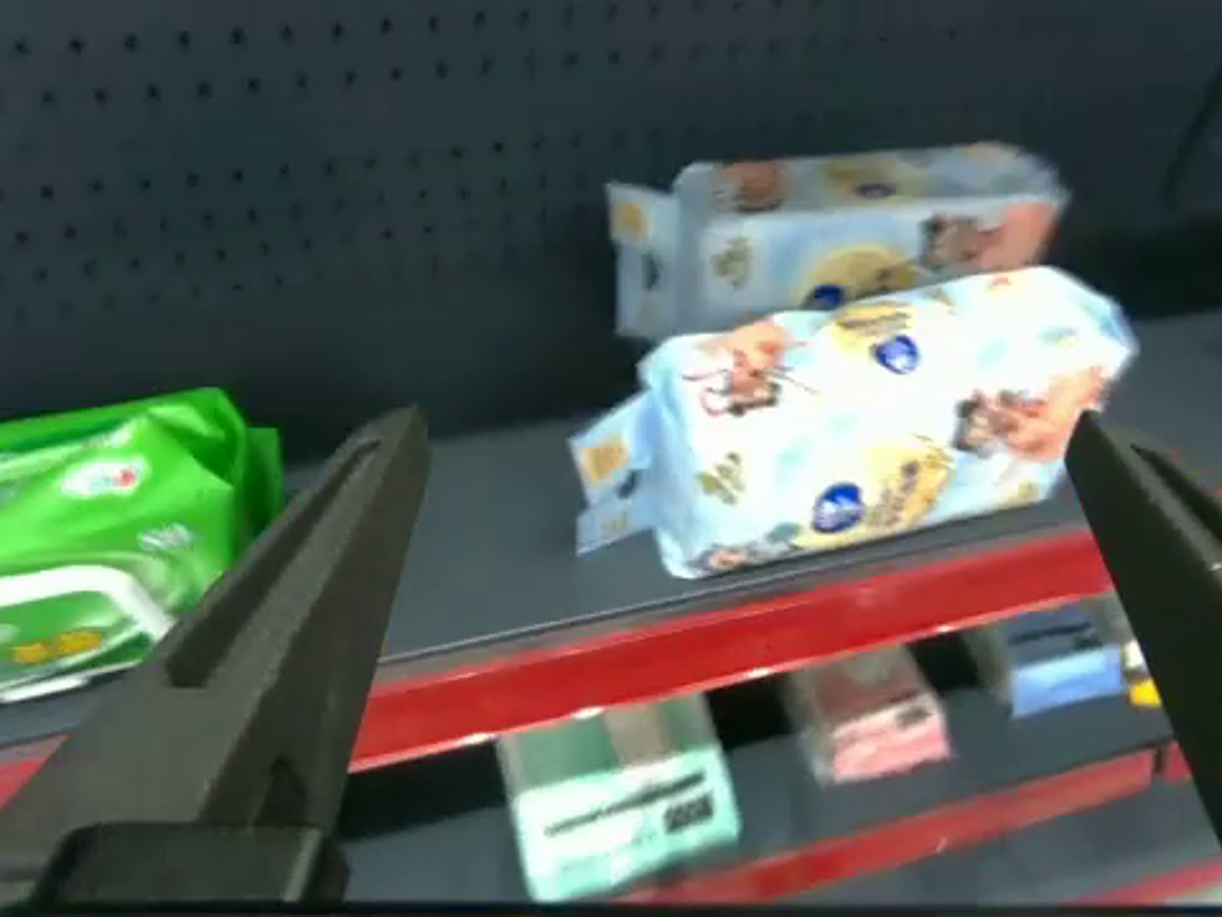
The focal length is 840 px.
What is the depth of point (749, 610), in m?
0.393
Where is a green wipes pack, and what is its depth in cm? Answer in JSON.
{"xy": [67, 520], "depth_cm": 29.0}
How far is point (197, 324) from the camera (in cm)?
51.2
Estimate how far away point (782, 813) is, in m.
0.719
